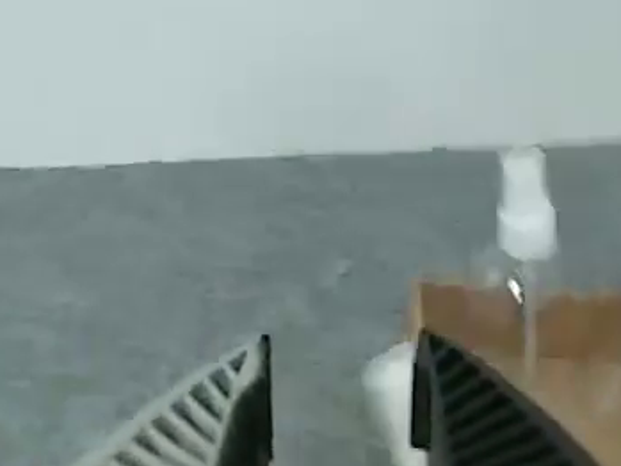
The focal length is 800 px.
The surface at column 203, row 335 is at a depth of 38.4 cm.
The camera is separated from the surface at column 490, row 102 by 51.1 cm.
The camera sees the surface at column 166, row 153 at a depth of 50.5 cm.
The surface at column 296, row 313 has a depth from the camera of 39.5 cm.
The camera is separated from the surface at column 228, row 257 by 42.1 cm.
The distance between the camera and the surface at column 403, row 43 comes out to 47.6 cm.
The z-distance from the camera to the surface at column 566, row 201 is 48.0 cm.
